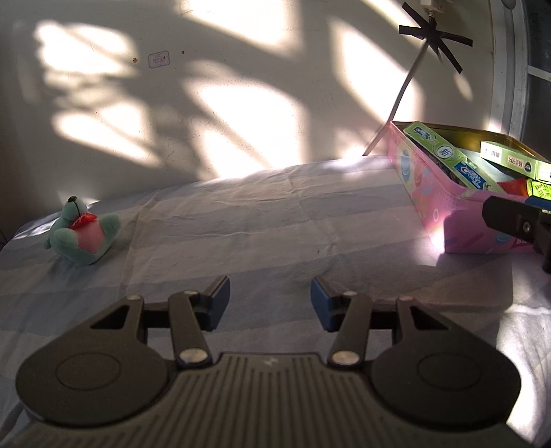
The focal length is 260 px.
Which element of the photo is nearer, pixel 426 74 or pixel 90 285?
pixel 90 285

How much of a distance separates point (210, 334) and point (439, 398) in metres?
0.154

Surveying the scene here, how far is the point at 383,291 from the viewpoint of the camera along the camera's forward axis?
18.1 cm

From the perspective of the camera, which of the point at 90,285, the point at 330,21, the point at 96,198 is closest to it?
the point at 90,285

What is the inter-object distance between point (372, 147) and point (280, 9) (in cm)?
28.1

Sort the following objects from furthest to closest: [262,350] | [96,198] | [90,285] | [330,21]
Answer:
[96,198], [330,21], [90,285], [262,350]

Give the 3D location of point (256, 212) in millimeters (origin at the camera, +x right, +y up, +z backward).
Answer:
(-21, 13, -294)

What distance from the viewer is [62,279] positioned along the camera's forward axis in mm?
211

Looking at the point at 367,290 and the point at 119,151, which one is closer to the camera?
the point at 367,290

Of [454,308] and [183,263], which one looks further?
[183,263]

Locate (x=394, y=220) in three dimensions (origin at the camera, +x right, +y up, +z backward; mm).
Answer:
(127, 4, -255)

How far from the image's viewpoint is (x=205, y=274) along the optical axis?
0.705ft

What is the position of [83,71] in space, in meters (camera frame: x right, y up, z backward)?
(-0.291, 0.233, -0.260)

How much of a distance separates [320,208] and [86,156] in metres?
0.380

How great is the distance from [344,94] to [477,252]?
0.305 metres

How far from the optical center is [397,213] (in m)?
0.264

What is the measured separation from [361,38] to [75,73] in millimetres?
455

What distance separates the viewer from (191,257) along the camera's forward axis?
0.235 m

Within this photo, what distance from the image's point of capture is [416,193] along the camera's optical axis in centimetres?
26.6

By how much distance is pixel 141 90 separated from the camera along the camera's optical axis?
30.5 centimetres

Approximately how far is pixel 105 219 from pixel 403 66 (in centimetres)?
50.5

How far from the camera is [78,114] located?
0.295 metres

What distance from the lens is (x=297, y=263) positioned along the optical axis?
21.8 cm
